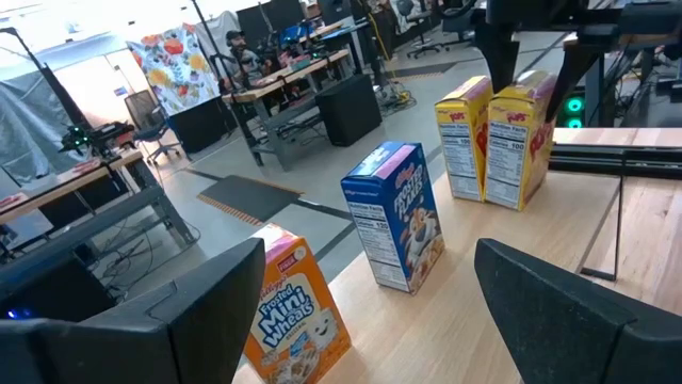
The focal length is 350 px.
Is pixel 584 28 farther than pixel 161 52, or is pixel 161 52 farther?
pixel 161 52

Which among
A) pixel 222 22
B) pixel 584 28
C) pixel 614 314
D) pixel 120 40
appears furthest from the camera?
pixel 120 40

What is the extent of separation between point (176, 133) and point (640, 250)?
207.80 inches

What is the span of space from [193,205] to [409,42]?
448.2 centimetres

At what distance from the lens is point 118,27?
4.538 metres

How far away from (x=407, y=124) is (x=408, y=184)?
342.7cm

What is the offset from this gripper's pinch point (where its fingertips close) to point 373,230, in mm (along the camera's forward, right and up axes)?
(184, 16, -12)

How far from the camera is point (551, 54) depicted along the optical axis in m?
3.767

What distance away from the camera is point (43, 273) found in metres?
2.101

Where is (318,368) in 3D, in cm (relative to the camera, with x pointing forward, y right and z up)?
(26.6, -1.9, -13.4)

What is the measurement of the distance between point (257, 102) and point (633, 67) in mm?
2880

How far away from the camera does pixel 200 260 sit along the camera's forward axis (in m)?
2.528

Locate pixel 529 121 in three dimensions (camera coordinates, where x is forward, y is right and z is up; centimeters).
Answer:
(31.0, 16.8, 6.7)

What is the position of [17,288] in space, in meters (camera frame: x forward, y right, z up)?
(2.017, -1.921, -0.553)

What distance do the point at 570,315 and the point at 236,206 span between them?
325.7cm

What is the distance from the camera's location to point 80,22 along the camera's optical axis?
14.136ft

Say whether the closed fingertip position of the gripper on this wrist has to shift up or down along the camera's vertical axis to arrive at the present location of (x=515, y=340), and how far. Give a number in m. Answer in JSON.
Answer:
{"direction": "down", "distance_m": 0.018}

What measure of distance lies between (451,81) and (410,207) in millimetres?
4542

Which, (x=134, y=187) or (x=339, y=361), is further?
(x=134, y=187)

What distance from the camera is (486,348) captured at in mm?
250

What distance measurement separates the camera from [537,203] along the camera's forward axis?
36.8 cm

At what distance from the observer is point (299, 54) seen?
3804mm

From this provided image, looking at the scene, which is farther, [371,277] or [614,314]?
[371,277]

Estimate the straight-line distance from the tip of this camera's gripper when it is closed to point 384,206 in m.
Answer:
0.161

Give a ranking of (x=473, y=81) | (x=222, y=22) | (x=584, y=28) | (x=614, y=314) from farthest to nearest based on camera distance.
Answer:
(x=222, y=22) > (x=473, y=81) > (x=584, y=28) > (x=614, y=314)

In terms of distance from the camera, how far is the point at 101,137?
2.583 m

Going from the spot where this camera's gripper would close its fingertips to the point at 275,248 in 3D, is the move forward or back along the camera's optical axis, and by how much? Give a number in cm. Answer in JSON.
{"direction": "forward", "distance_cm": 12.0}
